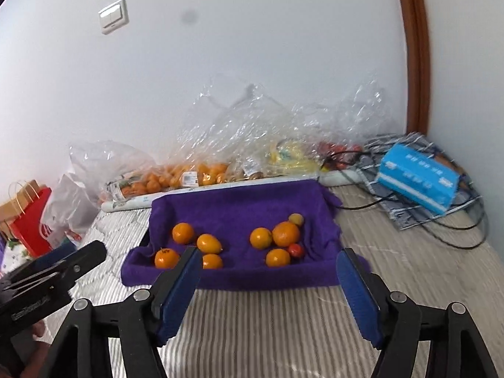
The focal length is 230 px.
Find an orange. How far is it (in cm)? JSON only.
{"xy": [286, 234], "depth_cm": 34.0}
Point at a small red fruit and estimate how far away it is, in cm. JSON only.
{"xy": [296, 250], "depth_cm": 31.9}
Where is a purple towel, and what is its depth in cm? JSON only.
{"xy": [229, 214], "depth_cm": 44.3}
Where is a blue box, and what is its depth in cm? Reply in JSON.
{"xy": [406, 171], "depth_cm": 34.8}
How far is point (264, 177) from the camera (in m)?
0.49
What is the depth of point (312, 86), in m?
0.53
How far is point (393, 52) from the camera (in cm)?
47.3
